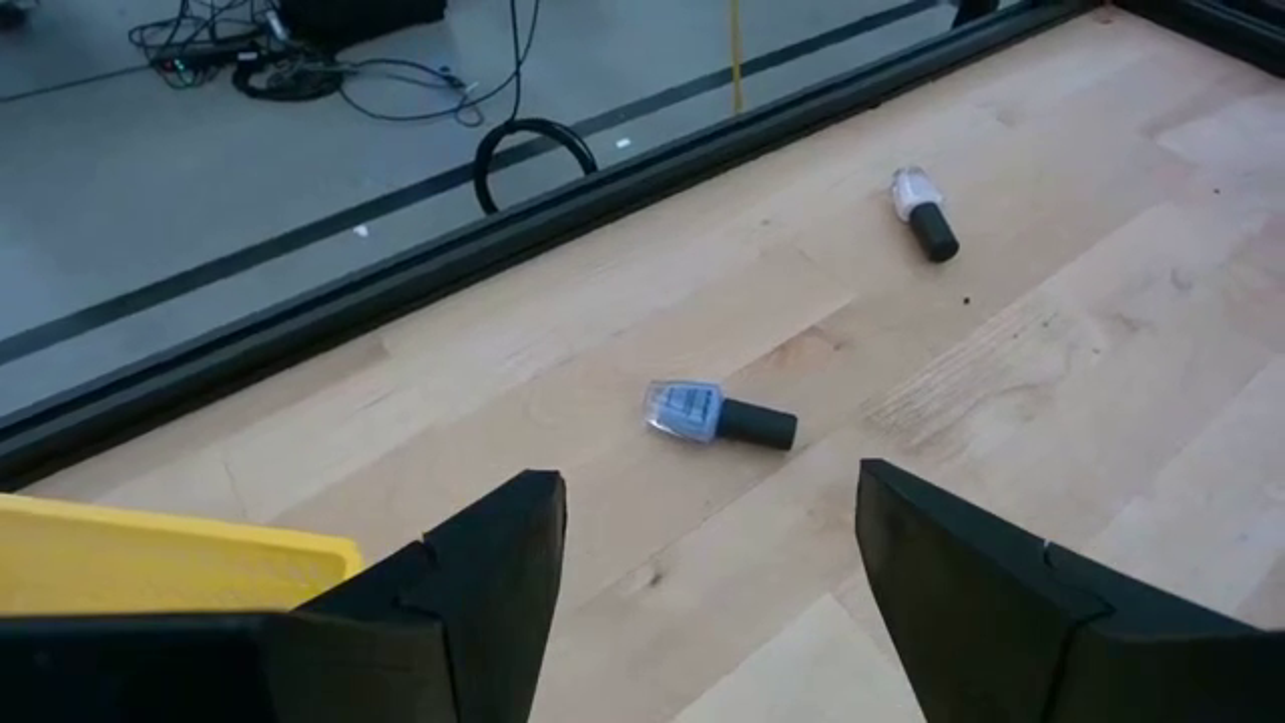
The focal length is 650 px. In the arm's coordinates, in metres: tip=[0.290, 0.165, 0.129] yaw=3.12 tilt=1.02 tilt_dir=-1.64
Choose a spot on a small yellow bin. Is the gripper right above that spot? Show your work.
Small yellow bin: pixel (91, 559)
Going straight down, the gripper lands at: (649, 679)
Error right in the image ~ -0.172 m
Error up in the image ~ 0.023 m
Image right, in the arm's axes = (cos(yaw), sin(yaw)) = (cos(3.12), sin(3.12)) = (-1.000, 0.022)
Image up, in the arm's axes = (-sin(yaw), cos(yaw)) = (-0.022, -1.000)
Move = error right * image right + error up * image up = -0.172 * (-1.000, 0.022) + 0.023 * (-0.022, -1.000) = (0.171, -0.027) m
Goal = tip + move = (0.290, 0.165) + (0.171, -0.027) = (0.461, 0.138) m
Distance to move = sqrt(0.171**2 + (-0.027)**2) = 0.173 m
Lined up (within 0.02 m)? 0.173 >= 0.02, so no
